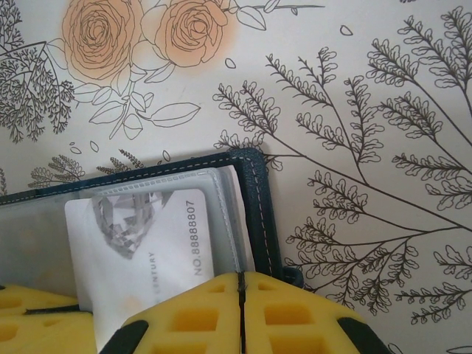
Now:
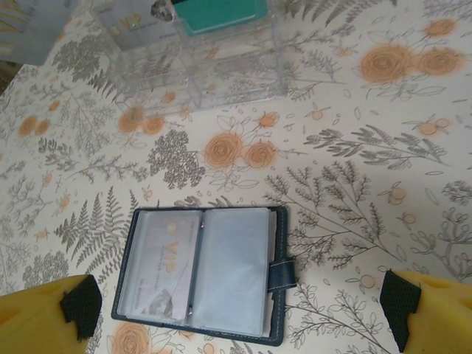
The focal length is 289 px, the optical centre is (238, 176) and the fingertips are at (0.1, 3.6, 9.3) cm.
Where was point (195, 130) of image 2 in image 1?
out of view
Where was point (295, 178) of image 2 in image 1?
[293, 87]
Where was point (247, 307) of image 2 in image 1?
out of view
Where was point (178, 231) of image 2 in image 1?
[43, 249]
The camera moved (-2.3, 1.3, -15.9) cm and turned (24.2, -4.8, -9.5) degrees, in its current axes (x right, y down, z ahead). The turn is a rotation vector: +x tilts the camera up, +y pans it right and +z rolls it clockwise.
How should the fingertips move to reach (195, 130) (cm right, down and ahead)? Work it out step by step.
Same point in image 1: out of view, so can't triangulate
Depth ~ 31.8 cm
Right of the camera = (x - centre x) * depth / focal length = (195 - 238) * 31.8 / 289 = -4.7 cm
Down from the camera = (y - centre y) * depth / focal length = (130 - 176) * 31.8 / 289 = -5.1 cm
From the fingertips = (right, down, depth) - fingertips = (-4.7, -5.1, 31.8) - (0.1, 3.6, 9.3) = (-4.8, -8.7, 22.5) cm
Would closing now pinch that exact spot? no
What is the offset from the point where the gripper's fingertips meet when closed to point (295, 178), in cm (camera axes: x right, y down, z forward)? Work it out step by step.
Same point in image 1: (293, 87)
Lens distortion: small
Corrected for the turn = (293, 87) rotated by (-24.2, 4.8, 9.5) degrees = (320, 223)
Parallax in y = 223 - 178 = 45 px
Pixels from centre = 223 - 176 = 47 px
Depth = (focal length * move down - pixels from centre * move ahead) / parallax = (289 * 1.3 - 47 * (-15.9)) / 45 = (375.7 - (-747.3)) / 45 = 1123 / 45 = 25.0 cm
Right of the camera = (x - centre x) * depth / focal length = (295 - 238) * 25.0 / 289 = 4.9 cm
Down from the camera = (y - centre y) * depth / focal length = (178 - 176) * 25.0 / 289 = 0.2 cm
From the fingertips = (right, down, depth) - fingertips = (4.9, 0.2, 25.0) - (0.1, 3.6, 9.3) = (4.8, -3.4, 15.7) cm
Would closing now pinch that exact spot? no
